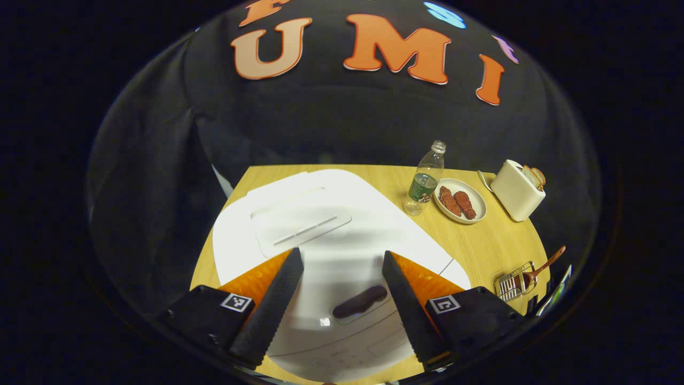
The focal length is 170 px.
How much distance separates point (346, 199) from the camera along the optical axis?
0.213m

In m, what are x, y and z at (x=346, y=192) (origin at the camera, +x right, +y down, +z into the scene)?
(0.005, -0.004, 0.225)

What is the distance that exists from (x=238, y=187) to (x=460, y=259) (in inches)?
28.14

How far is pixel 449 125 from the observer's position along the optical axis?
0.524 m

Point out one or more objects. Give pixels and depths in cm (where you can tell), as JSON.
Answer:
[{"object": "rice cooker", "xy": [342, 251], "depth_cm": 15.7}, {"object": "plate", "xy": [478, 200], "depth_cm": 44.7}, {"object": "toaster", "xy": [515, 190]}, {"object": "dark oval button", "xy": [360, 301], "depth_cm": 11.7}, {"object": "wire chopstick holder", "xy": [512, 283]}, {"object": "wooden spoon", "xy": [543, 266]}]

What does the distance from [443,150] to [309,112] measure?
46.2 cm

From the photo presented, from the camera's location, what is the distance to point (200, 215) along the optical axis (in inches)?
24.16

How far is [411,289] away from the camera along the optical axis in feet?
0.291

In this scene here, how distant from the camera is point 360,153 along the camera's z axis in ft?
2.155

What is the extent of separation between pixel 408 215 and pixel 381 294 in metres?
0.352

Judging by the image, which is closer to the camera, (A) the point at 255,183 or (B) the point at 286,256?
(B) the point at 286,256

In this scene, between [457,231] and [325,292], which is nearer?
[325,292]

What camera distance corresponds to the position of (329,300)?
0.387 feet

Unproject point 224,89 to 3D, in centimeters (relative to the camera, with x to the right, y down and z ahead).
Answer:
(-49.6, -49.9, 44.7)

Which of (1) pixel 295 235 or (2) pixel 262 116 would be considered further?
(2) pixel 262 116

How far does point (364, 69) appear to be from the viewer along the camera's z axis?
0.399 m

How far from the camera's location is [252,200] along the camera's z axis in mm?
208

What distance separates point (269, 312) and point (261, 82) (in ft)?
2.276
